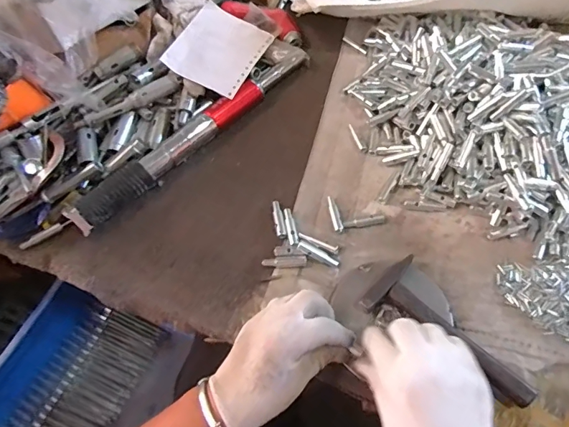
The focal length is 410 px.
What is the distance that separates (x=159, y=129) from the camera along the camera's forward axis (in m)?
0.604

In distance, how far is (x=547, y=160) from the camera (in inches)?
17.07

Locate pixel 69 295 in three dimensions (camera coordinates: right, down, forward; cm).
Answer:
(-34.5, 12.8, 72.7)

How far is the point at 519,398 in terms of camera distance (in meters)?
0.369

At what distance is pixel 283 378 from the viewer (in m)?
0.376

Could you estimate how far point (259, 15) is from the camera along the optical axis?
2.089ft

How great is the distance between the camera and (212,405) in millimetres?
388

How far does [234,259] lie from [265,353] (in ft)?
0.485

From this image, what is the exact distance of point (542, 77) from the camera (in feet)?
1.557

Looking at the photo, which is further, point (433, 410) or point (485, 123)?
point (485, 123)

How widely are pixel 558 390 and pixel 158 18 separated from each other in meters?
0.685

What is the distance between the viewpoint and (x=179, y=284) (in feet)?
1.632

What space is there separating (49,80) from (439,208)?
1.749 ft

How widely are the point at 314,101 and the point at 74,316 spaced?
1.742 feet

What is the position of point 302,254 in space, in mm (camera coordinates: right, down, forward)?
(23, 46, 486)

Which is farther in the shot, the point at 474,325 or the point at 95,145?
the point at 95,145

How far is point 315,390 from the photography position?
601 millimetres

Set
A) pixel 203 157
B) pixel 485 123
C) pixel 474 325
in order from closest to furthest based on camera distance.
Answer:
pixel 474 325 < pixel 485 123 < pixel 203 157

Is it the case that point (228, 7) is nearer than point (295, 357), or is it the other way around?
point (295, 357)

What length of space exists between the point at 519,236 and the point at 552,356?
134 millimetres

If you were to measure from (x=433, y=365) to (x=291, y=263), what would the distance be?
8.03 inches

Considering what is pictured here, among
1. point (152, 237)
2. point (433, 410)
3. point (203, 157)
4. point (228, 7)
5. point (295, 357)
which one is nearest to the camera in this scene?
point (433, 410)

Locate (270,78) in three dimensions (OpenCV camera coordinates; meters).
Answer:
(-0.020, -0.207, 0.615)
